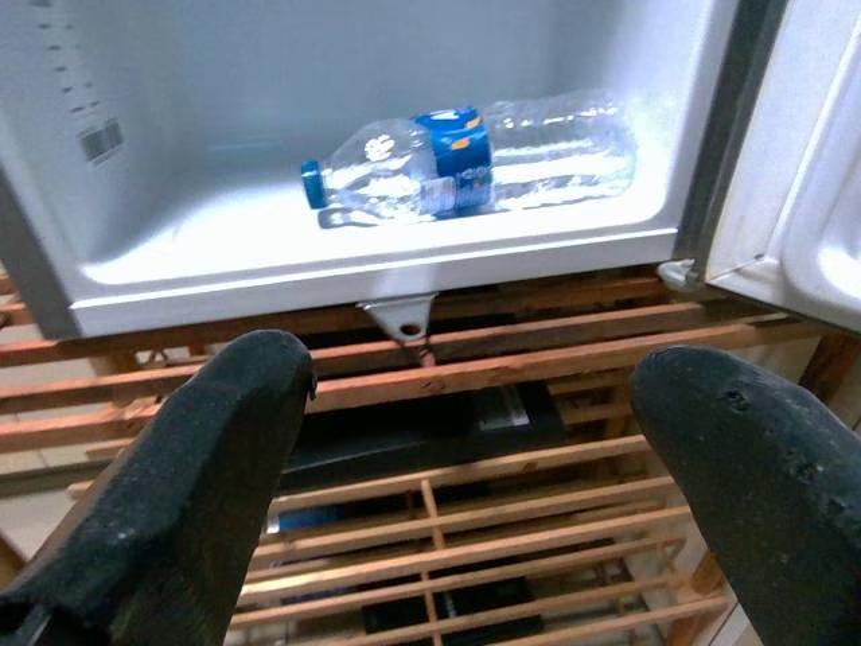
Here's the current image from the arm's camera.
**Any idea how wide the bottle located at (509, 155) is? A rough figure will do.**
about 7 centimeters

